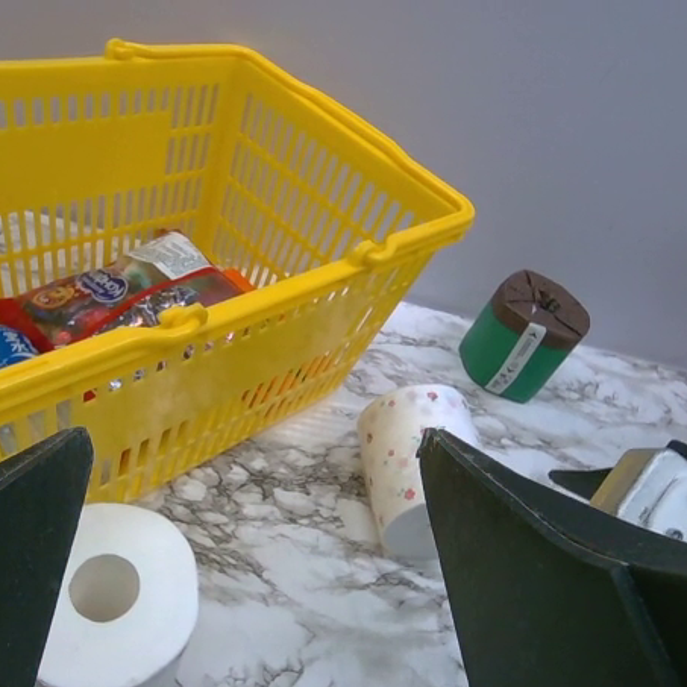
Pushing the white paper towel roll seen at (125, 617) to the green roll seen at (533, 322) moves it, in depth from the camera, farther
In this photo, the way the green roll seen at (533, 322) must go, left or right, to reach the white paper towel roll seen at (125, 617) is left.
The way the green roll seen at (533, 322) must go, vertically in the frame, to land at the white paper towel roll seen at (125, 617) is down.
